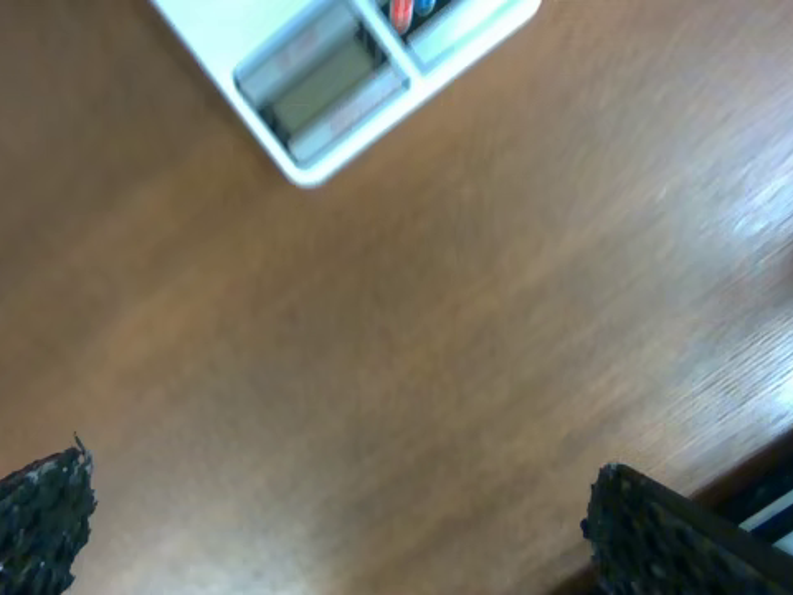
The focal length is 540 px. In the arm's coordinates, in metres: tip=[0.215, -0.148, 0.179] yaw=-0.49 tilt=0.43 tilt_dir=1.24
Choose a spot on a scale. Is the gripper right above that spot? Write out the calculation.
Scale: pixel (309, 63)
Spot straight below the gripper: (372, 349)
Gap right in the picture ≈ -0.031 m
Gap up in the picture ≈ 0.139 m
Picture right, in the arm's axes = (cos(yaw), sin(yaw)) = (cos(-0.49), sin(-0.49)) = (0.882, -0.471)
Picture up, in the arm's axes = (-sin(yaw), cos(yaw)) = (0.471, 0.882)
Move = gap right × picture right + gap up × picture up = -0.031 × (0.882, -0.471) + 0.139 × (0.471, 0.882) = (0.038, 0.137) m
New position = tip + move = (0.215, -0.148) + (0.038, 0.137) = (0.253, -0.011) m
Distance to move = √(0.038² + 0.137²) = 0.142 m
Lined up (within 0.02 m)? 0.142 ≥ 0.02, so no
